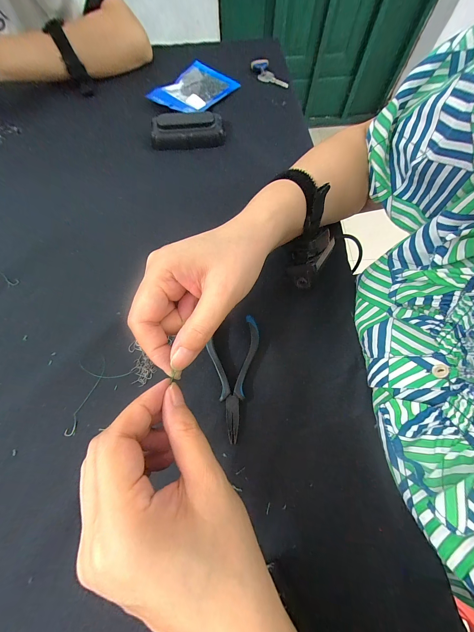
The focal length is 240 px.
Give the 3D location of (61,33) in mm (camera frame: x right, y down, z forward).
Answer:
(-269, -434, 371)

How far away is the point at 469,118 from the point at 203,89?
415 mm

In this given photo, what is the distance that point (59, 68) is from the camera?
15.24 inches

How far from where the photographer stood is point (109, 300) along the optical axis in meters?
0.283

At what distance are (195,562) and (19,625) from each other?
0.721 ft

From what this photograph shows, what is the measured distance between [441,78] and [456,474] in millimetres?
313

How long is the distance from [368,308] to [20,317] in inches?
14.97

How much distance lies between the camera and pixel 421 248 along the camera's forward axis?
19.9cm

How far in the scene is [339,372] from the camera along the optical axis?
0.250 m

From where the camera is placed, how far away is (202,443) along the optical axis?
139mm

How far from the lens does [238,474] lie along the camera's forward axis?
218 mm

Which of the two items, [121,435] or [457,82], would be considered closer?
[121,435]

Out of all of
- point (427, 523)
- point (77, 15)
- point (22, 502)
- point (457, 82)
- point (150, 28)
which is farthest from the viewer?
point (150, 28)

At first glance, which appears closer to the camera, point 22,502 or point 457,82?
point 457,82

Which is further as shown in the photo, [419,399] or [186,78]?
[186,78]

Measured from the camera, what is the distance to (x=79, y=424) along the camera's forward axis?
236 mm

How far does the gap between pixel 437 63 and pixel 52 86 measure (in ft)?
1.747

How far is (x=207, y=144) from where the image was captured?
0.367 m

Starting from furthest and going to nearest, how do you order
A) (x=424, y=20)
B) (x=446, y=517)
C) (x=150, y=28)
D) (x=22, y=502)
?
(x=150, y=28)
(x=424, y=20)
(x=22, y=502)
(x=446, y=517)

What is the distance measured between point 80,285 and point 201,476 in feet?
0.878

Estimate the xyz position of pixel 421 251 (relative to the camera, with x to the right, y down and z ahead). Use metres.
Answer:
(0.153, -0.053, 0.200)

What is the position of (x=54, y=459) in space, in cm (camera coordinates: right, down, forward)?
(-16.9, 13.3, 22.5)

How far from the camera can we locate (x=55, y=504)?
0.212 metres
